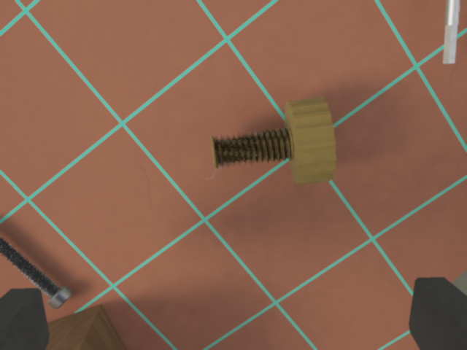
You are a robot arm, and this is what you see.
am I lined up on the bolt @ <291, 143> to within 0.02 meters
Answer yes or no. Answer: No
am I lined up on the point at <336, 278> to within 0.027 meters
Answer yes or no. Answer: No
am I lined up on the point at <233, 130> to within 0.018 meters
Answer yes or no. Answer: No
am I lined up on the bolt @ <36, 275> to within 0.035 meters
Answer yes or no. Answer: No
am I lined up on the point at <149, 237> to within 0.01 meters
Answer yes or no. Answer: No
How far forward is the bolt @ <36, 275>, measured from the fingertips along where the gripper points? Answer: ~29 millimeters
